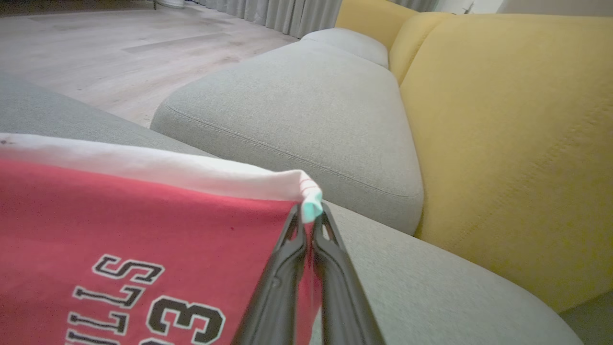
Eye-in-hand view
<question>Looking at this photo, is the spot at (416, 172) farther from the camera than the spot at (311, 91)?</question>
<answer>no</answer>
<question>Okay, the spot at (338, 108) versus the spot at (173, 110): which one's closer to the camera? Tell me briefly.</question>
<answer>The spot at (173, 110).</answer>
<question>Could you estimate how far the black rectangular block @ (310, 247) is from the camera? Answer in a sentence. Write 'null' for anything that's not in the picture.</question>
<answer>null</answer>
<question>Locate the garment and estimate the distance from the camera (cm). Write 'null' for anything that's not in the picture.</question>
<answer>(119, 225), 17 cm</answer>
